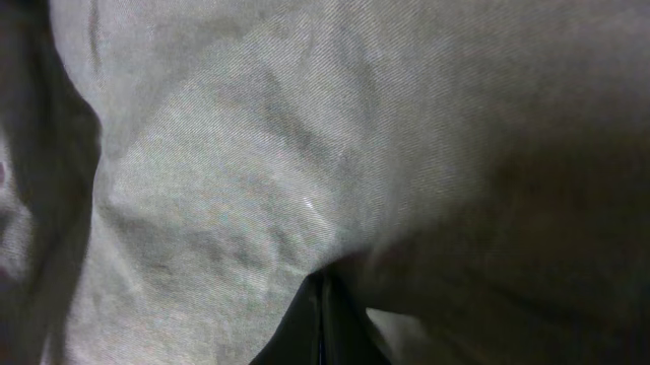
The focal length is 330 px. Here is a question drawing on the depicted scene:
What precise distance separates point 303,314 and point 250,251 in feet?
0.14

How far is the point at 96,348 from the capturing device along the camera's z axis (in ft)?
0.48

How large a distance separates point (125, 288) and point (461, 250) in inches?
5.18

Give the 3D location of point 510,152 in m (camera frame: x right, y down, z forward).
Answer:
(0.044, -0.007, 0.076)

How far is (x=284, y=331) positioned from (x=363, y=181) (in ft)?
0.15

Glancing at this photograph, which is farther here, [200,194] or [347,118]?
[200,194]

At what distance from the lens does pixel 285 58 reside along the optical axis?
9.1 centimetres

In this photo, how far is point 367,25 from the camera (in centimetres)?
7.9

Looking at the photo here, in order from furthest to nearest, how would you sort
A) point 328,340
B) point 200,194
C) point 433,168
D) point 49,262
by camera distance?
point 49,262, point 200,194, point 433,168, point 328,340

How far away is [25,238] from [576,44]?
226mm

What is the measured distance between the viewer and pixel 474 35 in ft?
0.24

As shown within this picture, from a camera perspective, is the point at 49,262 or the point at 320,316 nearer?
the point at 320,316

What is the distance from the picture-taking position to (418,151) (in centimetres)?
8.5

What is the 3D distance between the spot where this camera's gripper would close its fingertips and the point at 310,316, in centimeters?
2.7

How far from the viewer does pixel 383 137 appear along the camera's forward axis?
3.44 inches

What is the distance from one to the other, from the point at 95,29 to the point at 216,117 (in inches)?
2.61

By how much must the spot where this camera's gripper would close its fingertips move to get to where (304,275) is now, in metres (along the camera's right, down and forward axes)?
(-0.005, -0.006, 0.006)

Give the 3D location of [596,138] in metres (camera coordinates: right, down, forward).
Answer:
(0.056, -0.009, 0.067)

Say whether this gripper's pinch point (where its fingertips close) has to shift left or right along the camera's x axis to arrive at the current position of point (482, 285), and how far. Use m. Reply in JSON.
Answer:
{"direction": "right", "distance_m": 0.040}

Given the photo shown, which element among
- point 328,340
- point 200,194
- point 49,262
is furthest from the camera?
point 49,262

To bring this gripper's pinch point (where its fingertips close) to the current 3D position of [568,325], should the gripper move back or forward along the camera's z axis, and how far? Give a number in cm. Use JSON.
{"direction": "back", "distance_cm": 2.1}

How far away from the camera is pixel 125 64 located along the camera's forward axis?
0.400 ft

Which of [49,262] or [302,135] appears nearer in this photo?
[302,135]

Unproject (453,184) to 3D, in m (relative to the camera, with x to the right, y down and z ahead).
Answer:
(0.033, 0.001, 0.083)

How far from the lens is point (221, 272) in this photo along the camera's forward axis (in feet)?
0.37

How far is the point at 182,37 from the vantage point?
4.23 inches

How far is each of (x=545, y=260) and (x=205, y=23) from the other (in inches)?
4.46
